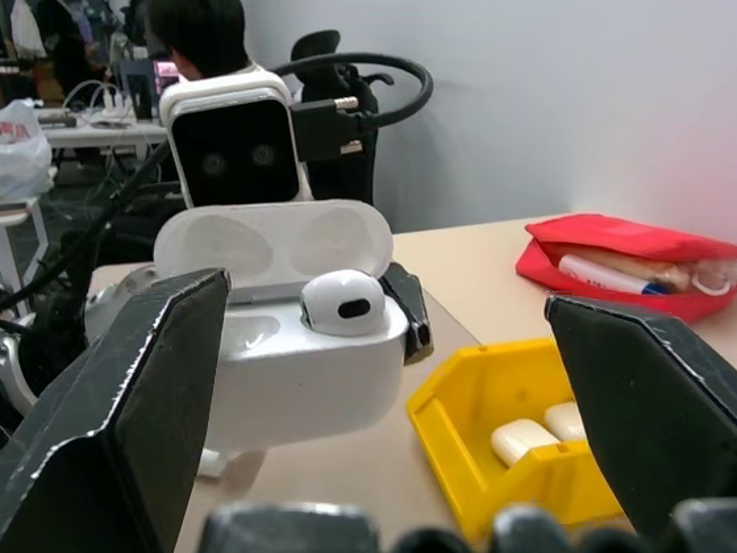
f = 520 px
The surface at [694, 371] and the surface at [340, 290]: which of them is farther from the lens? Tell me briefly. The surface at [340, 290].
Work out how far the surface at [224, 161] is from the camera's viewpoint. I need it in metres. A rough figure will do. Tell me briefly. Somewhere near 0.18 m.
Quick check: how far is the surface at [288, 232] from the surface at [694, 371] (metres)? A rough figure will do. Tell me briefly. Somewhere around 0.12 m.
